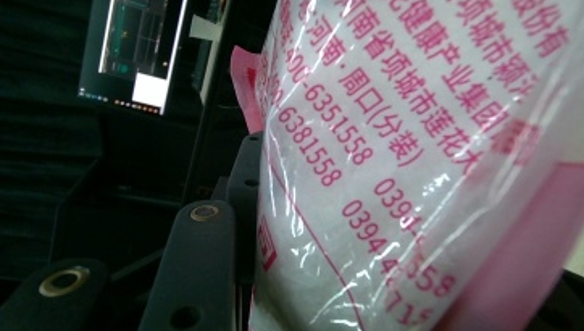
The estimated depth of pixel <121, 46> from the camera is 1.6 metres.
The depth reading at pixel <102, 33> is 1.6 metres.
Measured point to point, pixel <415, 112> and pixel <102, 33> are 1.9 metres apart.
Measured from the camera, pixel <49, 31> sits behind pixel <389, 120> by 1.8 metres.
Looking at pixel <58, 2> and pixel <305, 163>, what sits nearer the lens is pixel <305, 163>.
